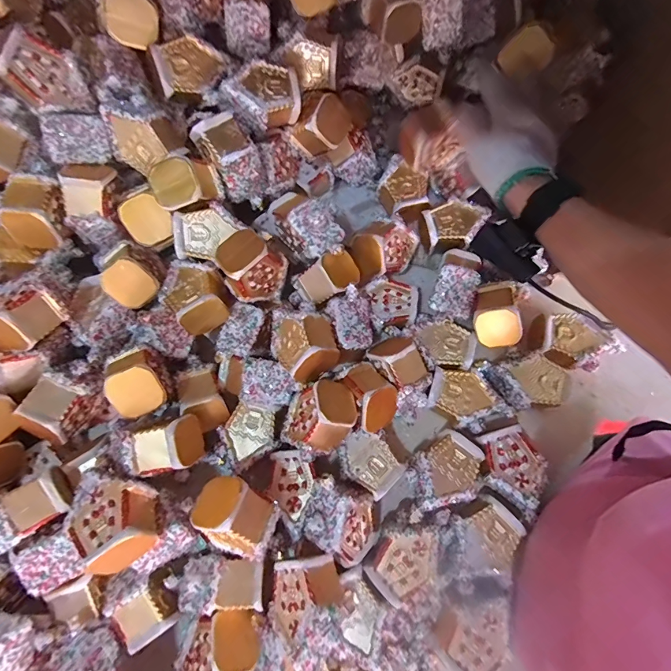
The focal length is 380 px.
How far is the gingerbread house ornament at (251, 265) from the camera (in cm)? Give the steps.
Edge pixels: (220, 244), (279, 294)
Actual size ≈ 8.7 cm
Size in pixels = √((279 - 220)² + (294 - 244)²) = 77 px
Depth = focal length · actual size / size in pixels = 380 · 8.7 / 77 = 42.9 cm
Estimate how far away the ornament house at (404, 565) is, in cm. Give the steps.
Edge pixels: (374, 586), (433, 534)
Actual size ≈ 8.4 cm
Size in pixels = √((433 - 374)² + (586 - 534)²) = 79 px
Depth = focal length · actual size / size in pixels = 380 · 8.4 / 79 = 40.4 cm
